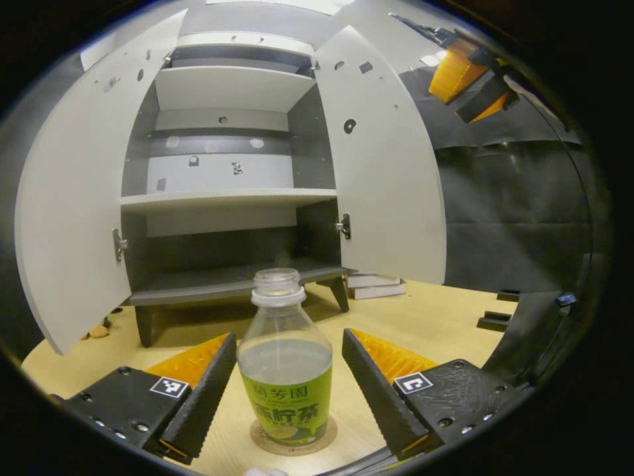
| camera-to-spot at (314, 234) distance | 55.3 centimeters |
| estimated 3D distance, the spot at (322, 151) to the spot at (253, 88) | 33.4 centimeters |
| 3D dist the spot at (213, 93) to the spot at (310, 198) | 50.2 centimeters |
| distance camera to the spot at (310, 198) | 45.4 centimeters |
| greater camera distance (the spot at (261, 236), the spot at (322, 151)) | the spot at (261, 236) |
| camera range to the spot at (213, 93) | 44.4 centimeters |
